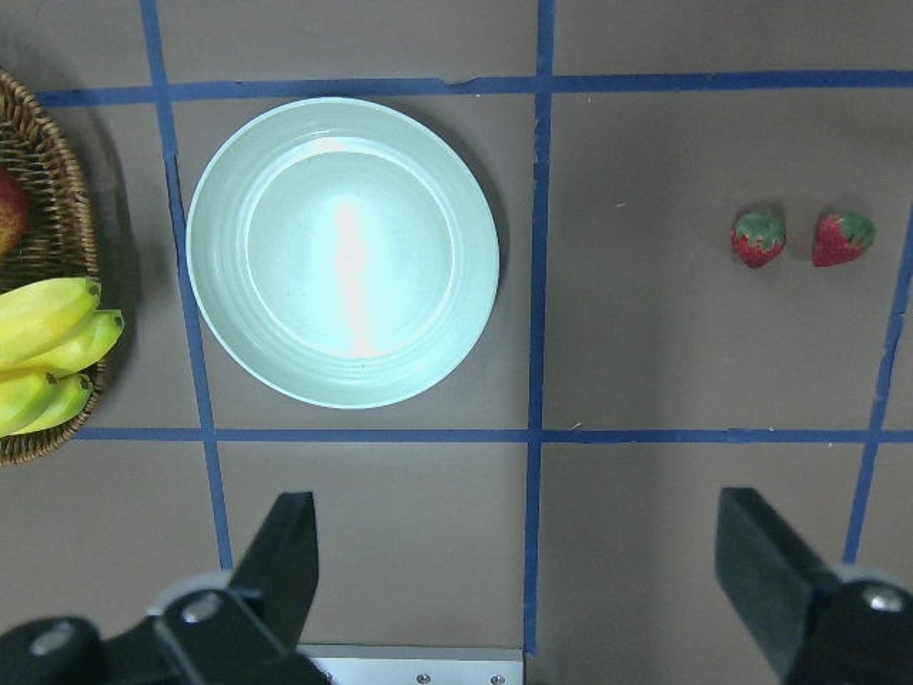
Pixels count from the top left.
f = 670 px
left/right distance from the fingertips to the red strawberry near (759, 234)
A: right: 16 cm
B: left: 16 cm
A
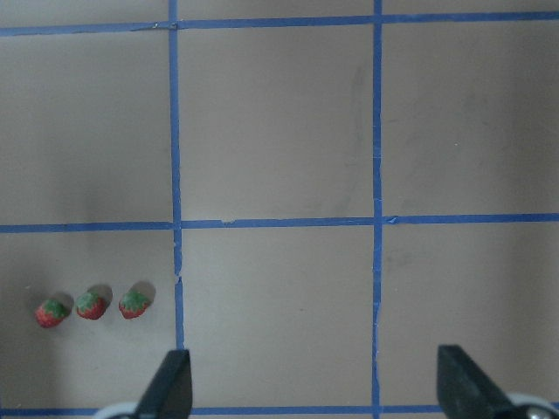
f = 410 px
left/right distance from the fingertips to the red strawberry near (51, 312)
A: left: 29 cm
B: right: 29 cm
A
